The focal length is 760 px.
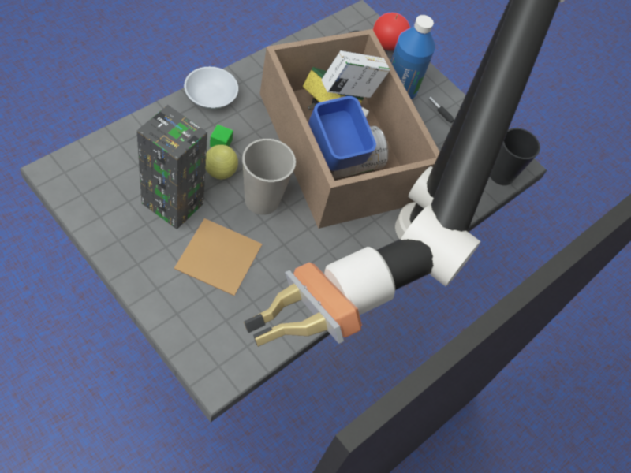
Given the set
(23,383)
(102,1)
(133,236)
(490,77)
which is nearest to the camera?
(490,77)

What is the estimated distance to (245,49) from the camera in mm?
2575

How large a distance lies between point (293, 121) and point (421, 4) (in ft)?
5.78

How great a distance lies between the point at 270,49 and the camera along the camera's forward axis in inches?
50.96

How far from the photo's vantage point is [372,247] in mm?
1265

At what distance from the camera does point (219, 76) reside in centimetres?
138.3

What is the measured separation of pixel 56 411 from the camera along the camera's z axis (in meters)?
1.86

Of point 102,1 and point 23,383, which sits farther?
point 102,1

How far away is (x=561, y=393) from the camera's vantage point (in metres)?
2.10

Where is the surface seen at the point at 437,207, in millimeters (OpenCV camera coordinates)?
(127, -30, 793)

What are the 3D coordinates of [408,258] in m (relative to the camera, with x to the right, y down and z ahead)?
(0.094, 0.023, 0.776)

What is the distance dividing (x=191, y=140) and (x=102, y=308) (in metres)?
1.06

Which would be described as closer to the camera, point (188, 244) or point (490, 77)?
point (490, 77)

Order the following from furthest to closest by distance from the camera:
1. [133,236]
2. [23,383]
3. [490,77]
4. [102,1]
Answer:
[102,1] > [23,383] > [133,236] > [490,77]

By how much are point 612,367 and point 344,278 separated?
5.455 ft

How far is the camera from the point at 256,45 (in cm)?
259.2

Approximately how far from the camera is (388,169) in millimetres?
1201

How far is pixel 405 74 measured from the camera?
1384mm

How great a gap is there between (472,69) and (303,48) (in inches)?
59.56

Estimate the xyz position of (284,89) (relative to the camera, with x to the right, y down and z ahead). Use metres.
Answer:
(-0.051, -0.243, 1.261)

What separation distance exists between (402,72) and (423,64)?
0.04 m

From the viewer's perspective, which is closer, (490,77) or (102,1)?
(490,77)

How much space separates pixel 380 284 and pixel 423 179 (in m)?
0.45
